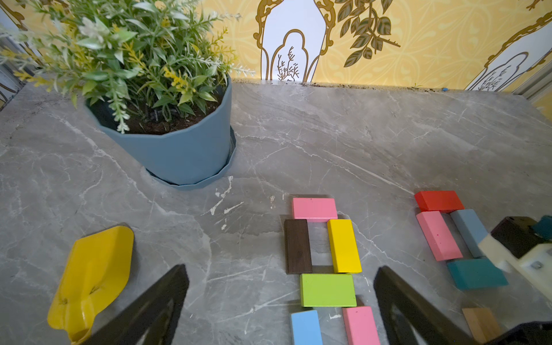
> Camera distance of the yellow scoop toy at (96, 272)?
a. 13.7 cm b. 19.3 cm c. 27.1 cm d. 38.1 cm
b
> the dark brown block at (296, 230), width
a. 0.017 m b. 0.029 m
b
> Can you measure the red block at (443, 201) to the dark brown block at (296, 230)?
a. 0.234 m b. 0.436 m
a
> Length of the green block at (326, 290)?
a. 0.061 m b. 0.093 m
a
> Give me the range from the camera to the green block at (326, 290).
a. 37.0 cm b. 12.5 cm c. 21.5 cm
c
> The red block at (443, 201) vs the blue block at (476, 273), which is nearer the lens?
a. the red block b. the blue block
b
